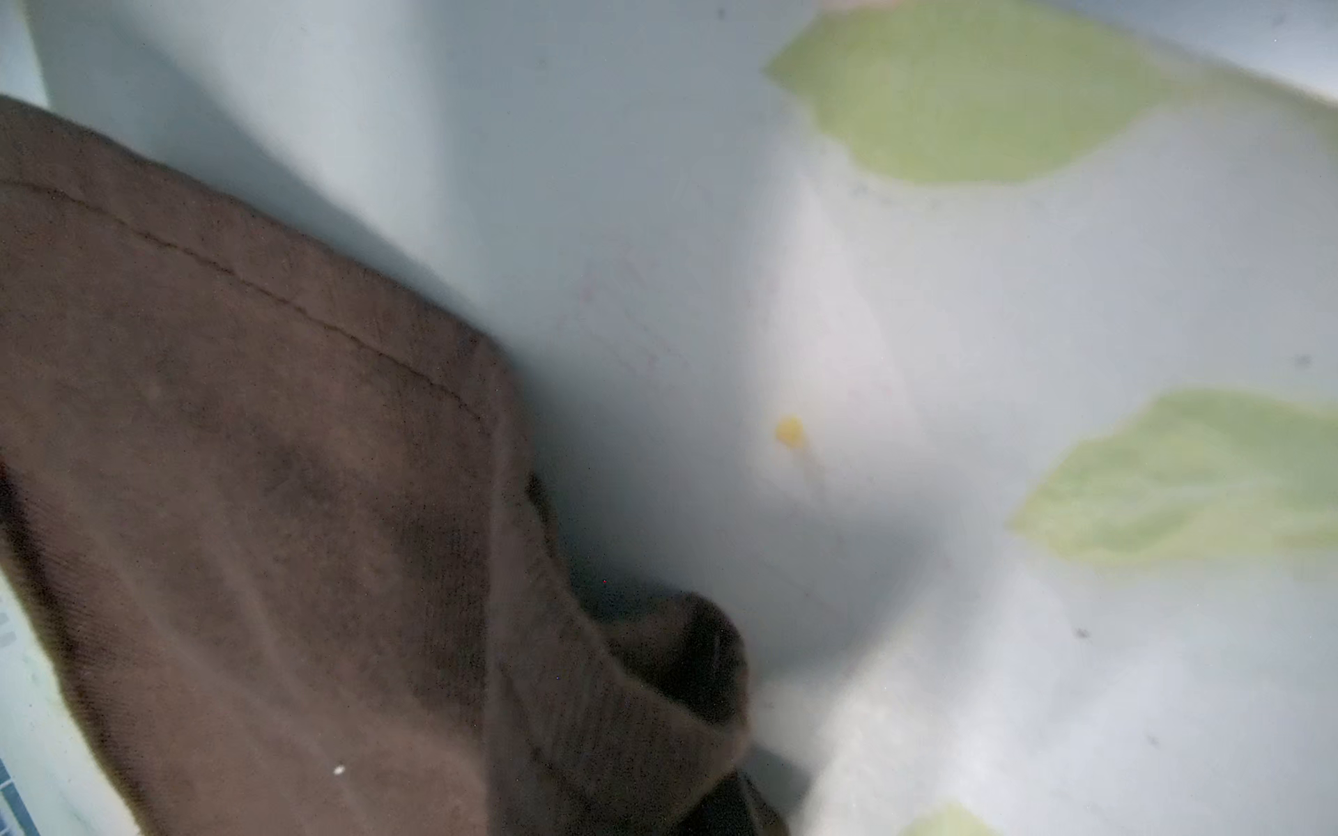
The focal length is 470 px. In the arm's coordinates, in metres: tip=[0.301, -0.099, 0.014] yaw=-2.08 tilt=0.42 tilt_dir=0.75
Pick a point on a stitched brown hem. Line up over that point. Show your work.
Stitched brown hem: pixel (314, 279)
Going straight down, the gripper lands at: (677, 684)
Offset right in the image ≈ -0.069 m
Offset up in the image ≈ 0.075 m
Image right, in the arm's axes = (cos(yaw), sin(yaw)) = (cos(-2.08), sin(-2.08)) = (-0.487, -0.873)
Image up, in the arm's axes = (-sin(yaw), cos(yaw)) = (0.873, -0.487)
Move = offset right × image right + offset up × image up = -0.069 × (-0.487, -0.873) + 0.075 × (0.873, -0.487) = (0.099, 0.024) m
Goal = tip + move = (0.301, -0.099) + (0.099, 0.024) = (0.400, -0.075) m
Length of the move = √(0.099² + 0.024²) = 0.102 m
Already lined up (within 0.02 m)? 0.102 ≥ 0.02, so no
